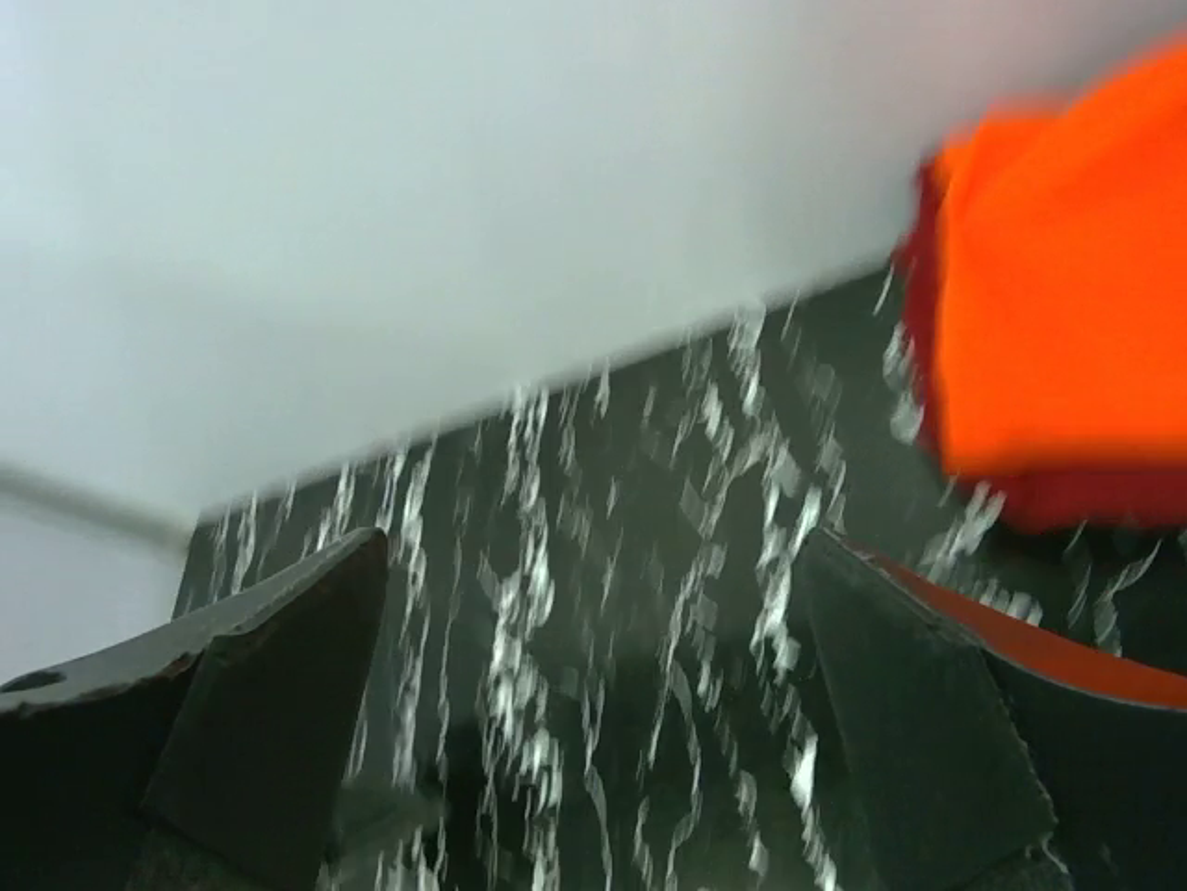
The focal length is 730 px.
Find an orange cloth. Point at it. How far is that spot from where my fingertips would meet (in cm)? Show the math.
Where the fingertips would meet: pixel (592, 548), depth ≈ 14.9 cm
Orange cloth: pixel (1061, 325), depth ≈ 35.3 cm
Forward = object depth - fingertip depth = 35.3 - 14.9 = 20.4 cm
Right of the fingertips ≈ 22.8 cm
Down from the fingertips ≈ -8.2 cm
Total distance = sqrt(forward^2 + right^2 + down^2) = sqrt(20.4^2 + 22.8^2 + (-8.2)^2) = 31.7 cm
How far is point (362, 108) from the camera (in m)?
0.422
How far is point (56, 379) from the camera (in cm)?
64.0
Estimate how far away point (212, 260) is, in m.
0.523
